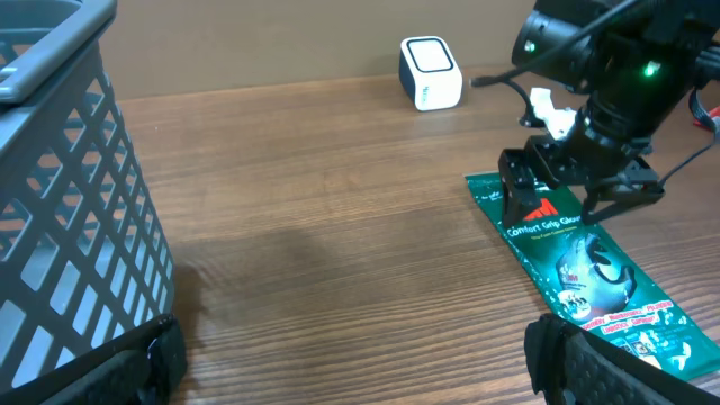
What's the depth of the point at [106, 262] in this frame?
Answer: 240 millimeters
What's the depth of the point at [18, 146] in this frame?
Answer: 156 millimeters
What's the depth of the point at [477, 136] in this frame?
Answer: 604 millimeters
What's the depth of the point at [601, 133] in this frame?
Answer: 298 millimeters
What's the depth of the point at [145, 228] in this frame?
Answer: 295 millimeters
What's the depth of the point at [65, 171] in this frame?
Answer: 191 millimeters
